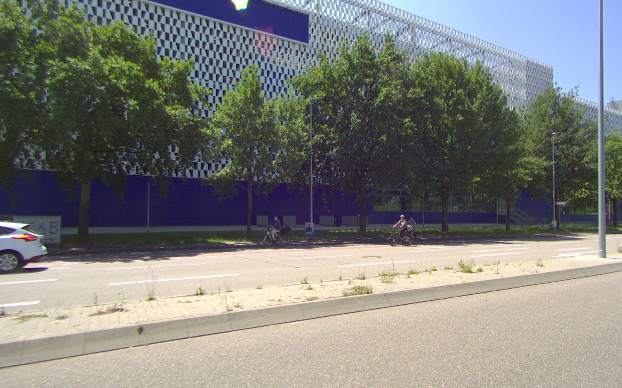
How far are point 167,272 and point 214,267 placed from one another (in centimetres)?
136

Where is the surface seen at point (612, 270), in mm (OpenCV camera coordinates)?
(7395, 1809, 8866)

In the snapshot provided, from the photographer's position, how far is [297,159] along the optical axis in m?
26.7

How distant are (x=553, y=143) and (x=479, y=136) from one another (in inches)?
765

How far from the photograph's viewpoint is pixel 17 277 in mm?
9198

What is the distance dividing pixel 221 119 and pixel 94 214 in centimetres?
1828

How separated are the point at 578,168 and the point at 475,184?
12.1m

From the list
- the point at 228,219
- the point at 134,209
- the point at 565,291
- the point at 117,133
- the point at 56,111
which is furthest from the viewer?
the point at 228,219

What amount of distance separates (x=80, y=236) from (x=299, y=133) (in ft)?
50.0

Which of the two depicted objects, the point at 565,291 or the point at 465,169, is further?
the point at 465,169

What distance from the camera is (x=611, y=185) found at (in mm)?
50745

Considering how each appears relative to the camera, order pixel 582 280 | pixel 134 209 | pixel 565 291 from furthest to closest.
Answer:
pixel 134 209, pixel 582 280, pixel 565 291

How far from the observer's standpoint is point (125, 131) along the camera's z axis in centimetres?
1978

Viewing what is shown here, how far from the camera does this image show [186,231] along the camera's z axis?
28253 millimetres

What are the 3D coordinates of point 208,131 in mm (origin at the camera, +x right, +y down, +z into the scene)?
(-6036, -3552, 22262)

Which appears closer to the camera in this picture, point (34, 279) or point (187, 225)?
point (34, 279)

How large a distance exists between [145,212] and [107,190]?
3.72 meters

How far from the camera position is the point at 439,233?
33285 millimetres

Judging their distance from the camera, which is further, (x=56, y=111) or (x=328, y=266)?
(x=56, y=111)

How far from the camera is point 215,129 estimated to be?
22.5 meters

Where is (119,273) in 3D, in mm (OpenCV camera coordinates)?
(-4947, 1973, 9697)

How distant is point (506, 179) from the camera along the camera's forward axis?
3611 cm

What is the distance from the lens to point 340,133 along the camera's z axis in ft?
90.4
